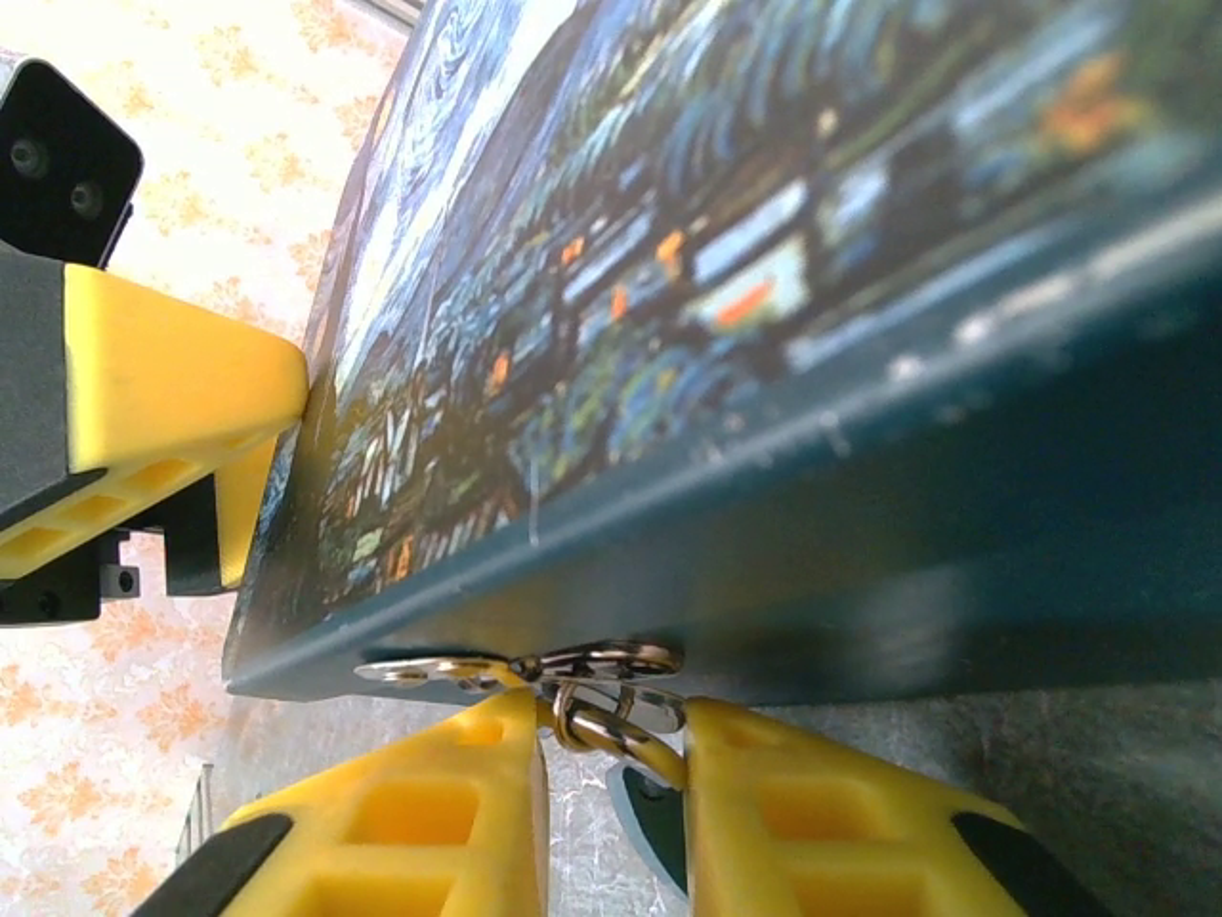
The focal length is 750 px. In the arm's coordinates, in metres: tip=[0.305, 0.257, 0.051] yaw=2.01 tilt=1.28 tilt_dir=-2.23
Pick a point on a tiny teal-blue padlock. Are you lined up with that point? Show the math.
Tiny teal-blue padlock: at (653, 841)
Where the gripper would land if lowered straight down: (621, 733)
Offset right in the image ≈ -0.033 m, after correcting for the viewing angle (in raw pixels, the point is right of the landing spot)
Offset up in the image ≈ -0.009 m
Image right, in the arm's axes = (cos(yaw), sin(yaw)) = (cos(2.01), sin(2.01)) = (-0.425, 0.905)
Image up, in the arm's axes = (-sin(yaw), cos(yaw)) = (-0.905, -0.425)
Move = offset right × image right + offset up × image up = -0.033 × (-0.425, 0.905) + (-0.009) × (-0.905, -0.425) = (0.022, -0.026) m
Goal = tip + move = (0.305, 0.257) + (0.022, -0.026) = (0.327, 0.231) m
Distance to move = √(0.022² + (-0.026)²) = 0.034 m
Lined up (within 0.02 m)? 0.034 ≥ 0.02, so no
